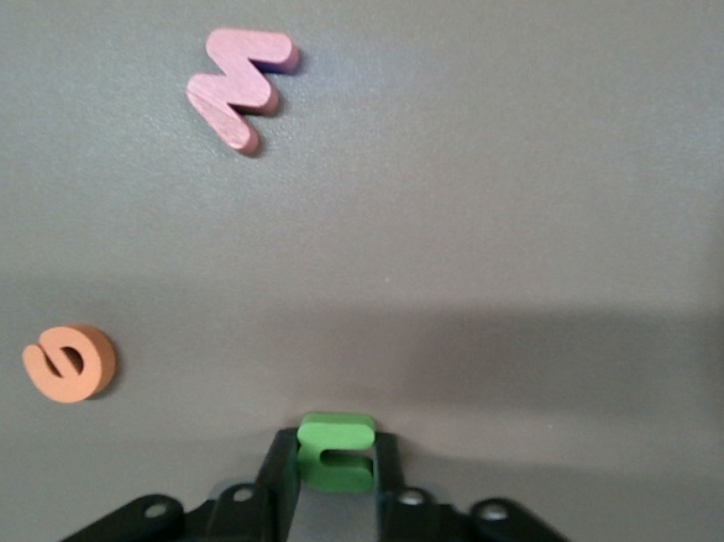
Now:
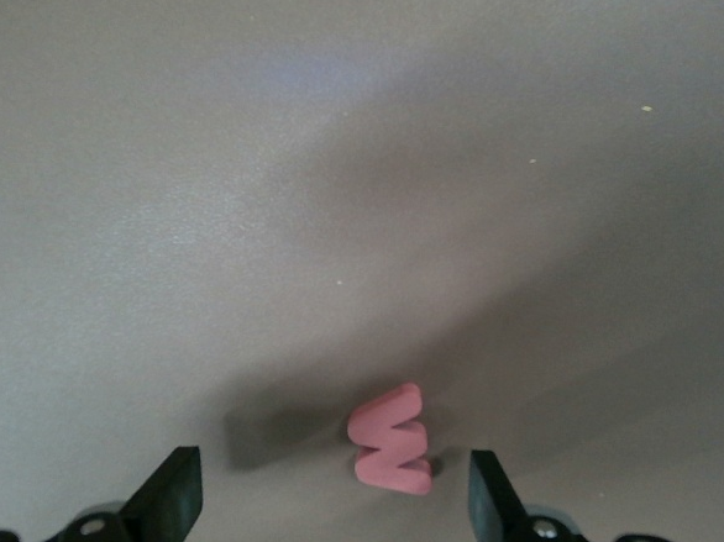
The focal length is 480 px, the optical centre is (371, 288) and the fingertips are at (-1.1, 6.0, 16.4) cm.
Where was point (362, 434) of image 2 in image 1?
[221, 49]
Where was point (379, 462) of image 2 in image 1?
[215, 88]
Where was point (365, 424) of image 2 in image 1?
[229, 40]
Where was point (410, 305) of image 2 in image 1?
out of view
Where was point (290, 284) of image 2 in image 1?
out of view
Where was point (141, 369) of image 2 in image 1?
out of view
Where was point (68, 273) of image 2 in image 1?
out of view
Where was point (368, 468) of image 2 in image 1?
[202, 87]
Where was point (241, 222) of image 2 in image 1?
out of view
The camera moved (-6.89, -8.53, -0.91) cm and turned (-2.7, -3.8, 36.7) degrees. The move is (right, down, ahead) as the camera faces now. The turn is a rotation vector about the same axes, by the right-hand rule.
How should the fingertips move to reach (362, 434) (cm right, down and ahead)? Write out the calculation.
In image 1: (221, 49)
Lens distortion: small
With the camera's turn undone = (221, 49) rotated by (2.7, 3.8, -36.7) degrees = (133, 156)
Parallax in y = 156 − 434 = -278 px
Pixels from centre = 156 − 288 = -132 px
Depth = (focal length × move down − pixels from centre × move ahead) / parallax = (480 × (-8.53) − (-132) × (-0.91)) / (-278) = (-4094.4 − 120.12) / (-278) = -4214.52 / (-278) = 15.2 cm
Right of the camera = (x − centre x) × depth / focal length = (362 − 371) × 15.2 / 480 = -0.3 cm
Down from the camera = (y − centre y) × depth / focal length = (434 − 288) × 15.2 / 480 = 4.6 cm
From the fingertips = (right, down, depth) − fingertips = (-0.3, 4.6, 15.2) − (-1.1, 6.0, 16.4) = (0.8, -1.4, -1.2) cm
Is that point where the fingertips would close? maybe
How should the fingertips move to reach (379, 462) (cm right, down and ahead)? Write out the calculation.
In image 1: (215, 88)
Lens distortion: small
With the camera's turn undone = (215, 88) rotated by (2.7, 3.8, -36.7) degrees = (152, 191)
Parallax in y = 191 − 462 = -271 px
Pixels from centre = 191 − 288 = -97 px
Depth = (focal length × move down − pixels from centre × move ahead) / parallax = (480 × (-8.53) − (-97) × (-0.91)) / (-271) = (-4094.4 − 88.27) / (-271) = -4182.67 / (-271) = 15.4 cm
Right of the camera = (x − centre x) × depth / focal length = (379 − 371) × 15.4 / 480 = 0.3 cm
Down from the camera = (y − centre y) × depth / focal length = (462 − 288) × 15.4 / 480 = 5.6 cm
From the fingertips = (right, down, depth) − fingertips = (0.3, 5.6, 15.4) − (-1.1, 6.0, 16.4) = (1.4, -0.4, -1.0) cm
Is that point where the fingertips would close? yes
